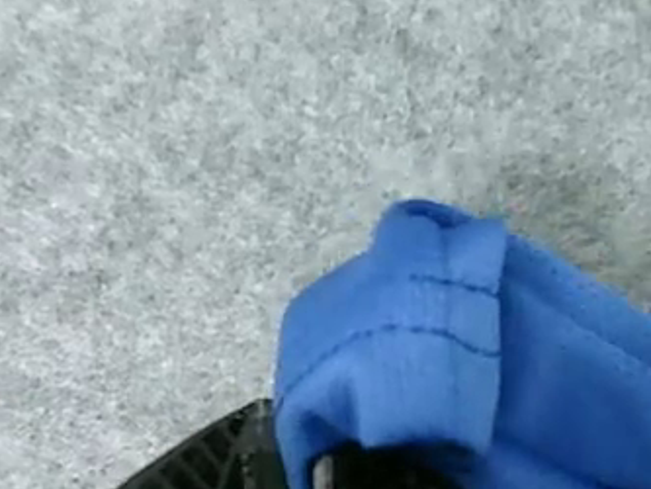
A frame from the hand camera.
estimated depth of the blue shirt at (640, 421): 5in
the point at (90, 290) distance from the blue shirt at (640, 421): 3in
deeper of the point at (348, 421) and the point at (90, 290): the point at (90, 290)
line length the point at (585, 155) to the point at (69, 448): 4in
